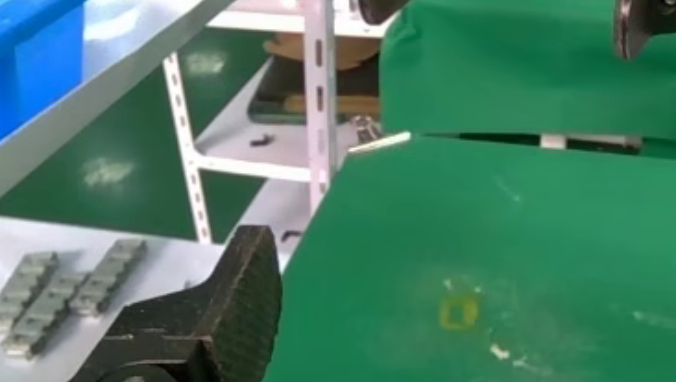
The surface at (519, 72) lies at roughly 57 inches from the camera.
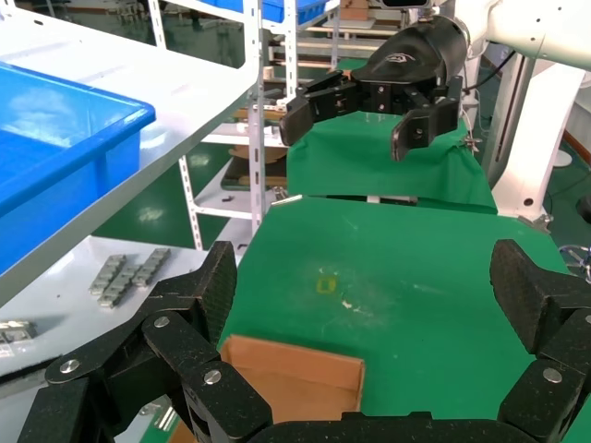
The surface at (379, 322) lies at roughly 24 inches from the camera.
